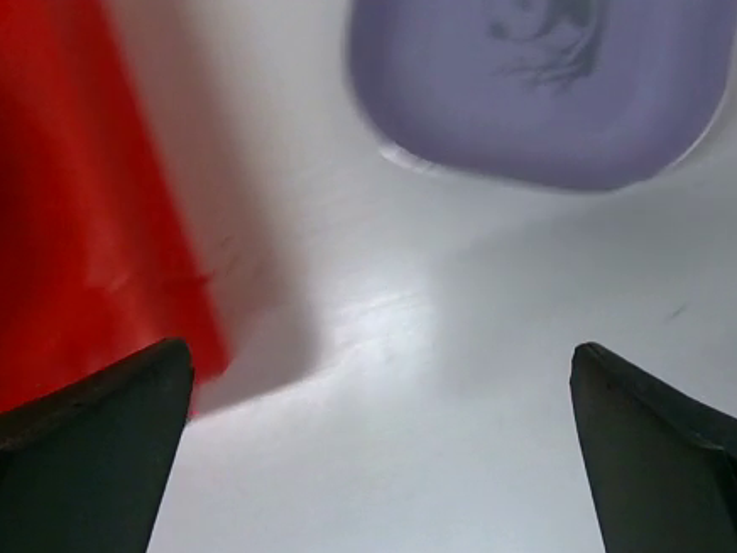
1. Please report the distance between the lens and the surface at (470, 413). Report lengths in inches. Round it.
11 inches
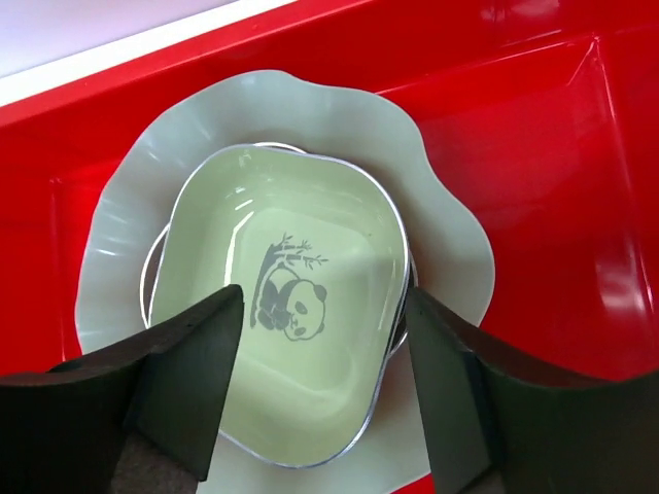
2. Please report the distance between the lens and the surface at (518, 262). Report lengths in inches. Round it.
9 inches
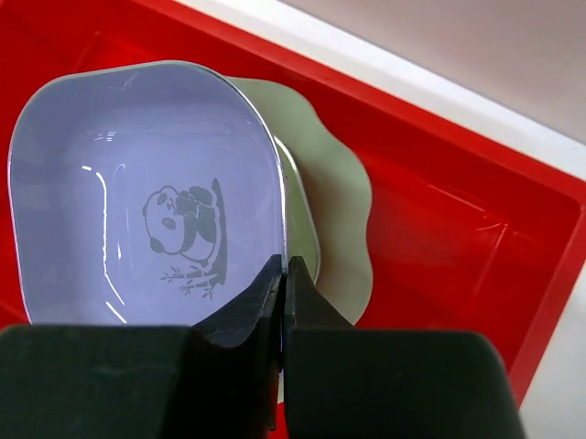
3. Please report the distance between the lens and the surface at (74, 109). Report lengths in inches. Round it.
7 inches
